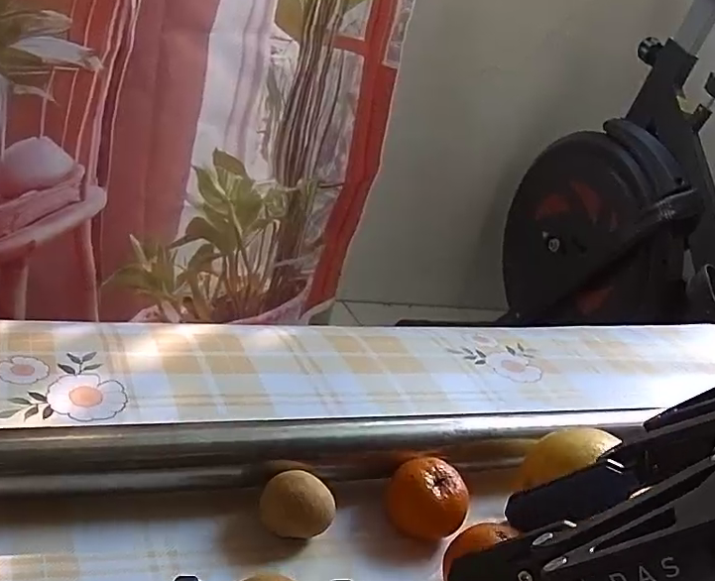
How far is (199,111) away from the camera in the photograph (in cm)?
73.8

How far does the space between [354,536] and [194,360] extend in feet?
0.472

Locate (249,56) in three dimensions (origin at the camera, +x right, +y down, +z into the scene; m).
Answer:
(-0.108, -0.254, 0.764)

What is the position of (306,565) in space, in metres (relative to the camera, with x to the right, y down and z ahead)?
(-0.018, 0.103, 0.267)

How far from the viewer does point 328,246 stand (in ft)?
3.443

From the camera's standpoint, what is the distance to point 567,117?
1.563 meters

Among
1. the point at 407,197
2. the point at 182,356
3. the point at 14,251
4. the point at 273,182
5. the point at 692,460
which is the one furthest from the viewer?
the point at 407,197

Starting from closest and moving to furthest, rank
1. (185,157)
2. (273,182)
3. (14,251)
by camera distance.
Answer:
(14,251), (185,157), (273,182)

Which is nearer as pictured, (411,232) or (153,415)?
(153,415)

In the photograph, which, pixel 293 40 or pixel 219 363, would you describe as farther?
pixel 293 40

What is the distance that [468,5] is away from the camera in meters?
1.389

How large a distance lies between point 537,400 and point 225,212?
503mm

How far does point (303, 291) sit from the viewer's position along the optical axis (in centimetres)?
102.3

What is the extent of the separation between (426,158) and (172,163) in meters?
0.838

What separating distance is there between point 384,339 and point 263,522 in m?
0.195

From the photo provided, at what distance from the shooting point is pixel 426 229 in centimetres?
157.2

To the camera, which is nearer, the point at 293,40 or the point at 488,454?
the point at 488,454

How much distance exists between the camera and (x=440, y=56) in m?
1.411

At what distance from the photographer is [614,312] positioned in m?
1.262

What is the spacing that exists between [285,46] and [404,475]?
61.9cm

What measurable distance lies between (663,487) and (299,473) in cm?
14.2

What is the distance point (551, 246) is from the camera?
1.398m

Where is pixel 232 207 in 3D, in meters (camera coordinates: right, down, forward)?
(-0.141, -0.096, 0.842)
